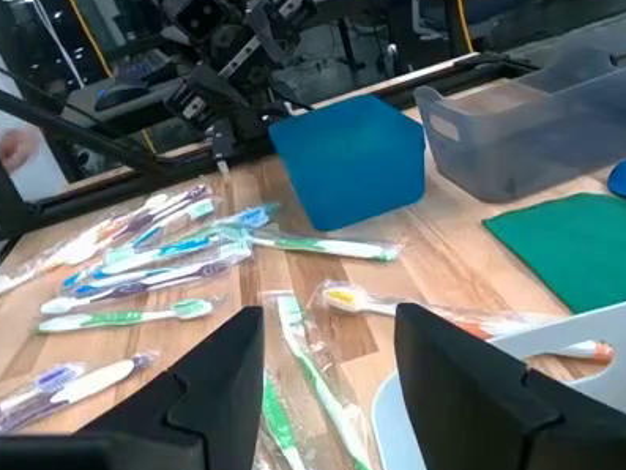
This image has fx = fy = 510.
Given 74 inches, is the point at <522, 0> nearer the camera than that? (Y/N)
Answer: N
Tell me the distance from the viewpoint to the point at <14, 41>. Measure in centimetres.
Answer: Around 282.2 centimetres.
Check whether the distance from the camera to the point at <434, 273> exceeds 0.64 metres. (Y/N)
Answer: N
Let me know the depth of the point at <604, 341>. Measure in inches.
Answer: I'd estimate 7.8 inches.
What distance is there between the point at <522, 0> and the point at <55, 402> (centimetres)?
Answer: 424.6 centimetres or so.
